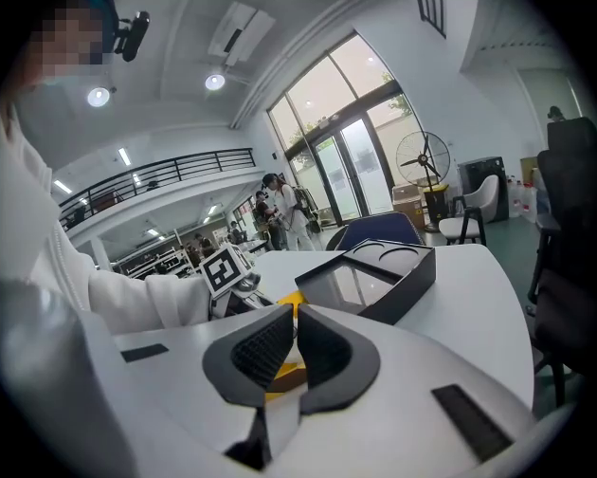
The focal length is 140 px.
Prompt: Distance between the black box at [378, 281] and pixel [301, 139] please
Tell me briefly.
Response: Best guess: 4.39 meters.

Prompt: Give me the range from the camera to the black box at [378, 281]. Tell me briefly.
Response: The camera is 0.23 meters from the black box at [378, 281].

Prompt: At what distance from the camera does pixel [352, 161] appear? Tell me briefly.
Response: Depth: 3.03 meters.

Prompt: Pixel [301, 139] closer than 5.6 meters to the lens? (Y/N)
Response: Y

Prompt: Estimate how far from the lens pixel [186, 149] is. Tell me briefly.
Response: 3.27 meters, roughly.

